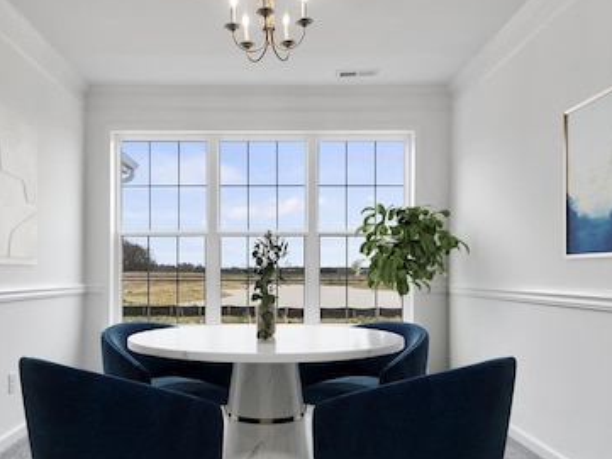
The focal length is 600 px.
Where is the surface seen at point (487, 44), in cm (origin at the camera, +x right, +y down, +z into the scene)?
(120, -122, 411)

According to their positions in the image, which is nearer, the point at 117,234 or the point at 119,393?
the point at 119,393

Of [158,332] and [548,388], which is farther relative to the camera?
[548,388]

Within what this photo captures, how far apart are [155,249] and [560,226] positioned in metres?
3.19

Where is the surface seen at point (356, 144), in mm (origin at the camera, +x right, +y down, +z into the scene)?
(425, -717, 5162)

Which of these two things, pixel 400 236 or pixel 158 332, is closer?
pixel 158 332

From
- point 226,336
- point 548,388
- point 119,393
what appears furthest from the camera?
point 548,388

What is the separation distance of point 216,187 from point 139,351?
300 centimetres

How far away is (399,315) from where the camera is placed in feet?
16.8

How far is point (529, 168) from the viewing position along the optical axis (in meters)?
3.56

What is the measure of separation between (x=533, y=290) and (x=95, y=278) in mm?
3269

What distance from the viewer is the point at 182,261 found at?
5.04m

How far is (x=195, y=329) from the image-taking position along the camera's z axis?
9.35 feet

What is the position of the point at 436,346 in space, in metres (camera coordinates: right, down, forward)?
(1.06, 0.96, 4.91)

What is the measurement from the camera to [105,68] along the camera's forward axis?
444 cm

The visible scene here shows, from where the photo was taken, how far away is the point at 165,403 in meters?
1.79

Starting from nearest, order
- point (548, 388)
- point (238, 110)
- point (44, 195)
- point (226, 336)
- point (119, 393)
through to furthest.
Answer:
point (119, 393) < point (226, 336) < point (548, 388) < point (44, 195) < point (238, 110)

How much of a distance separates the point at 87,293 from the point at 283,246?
2849 millimetres

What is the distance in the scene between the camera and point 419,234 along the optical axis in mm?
4369

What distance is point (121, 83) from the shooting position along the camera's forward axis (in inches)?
190

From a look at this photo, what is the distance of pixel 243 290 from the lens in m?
5.05

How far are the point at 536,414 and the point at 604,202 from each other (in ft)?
4.35

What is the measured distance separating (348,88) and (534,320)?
2.47 m
